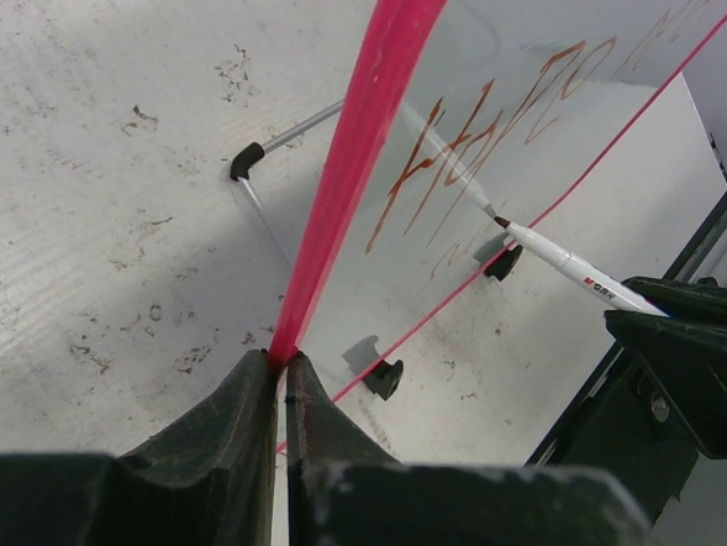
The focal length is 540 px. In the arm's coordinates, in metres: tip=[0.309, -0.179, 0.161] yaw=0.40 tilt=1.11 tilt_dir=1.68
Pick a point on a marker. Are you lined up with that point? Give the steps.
Marker: pixel (575, 268)
Spot straight below the gripper: (147, 369)
Offset right in the picture ≈ 0.148 m
Offset up in the picture ≈ 0.044 m
Picture right, in the arm's axes = (cos(yaw), sin(yaw)) = (cos(0.40), sin(0.40)) = (0.921, 0.389)
Picture up, in the arm's axes = (-sin(yaw), cos(yaw)) = (-0.389, 0.921)
Move = offset right · picture right + offset up · picture up = 0.148 · (0.921, 0.389) + 0.044 · (-0.389, 0.921) = (0.119, 0.098) m
New position = tip + move = (0.309, -0.179) + (0.119, 0.098) = (0.428, -0.081) m
Distance to move = √(0.119² + 0.098²) = 0.154 m
Lined up (within 0.02 m)? 0.154 ≥ 0.02, so no
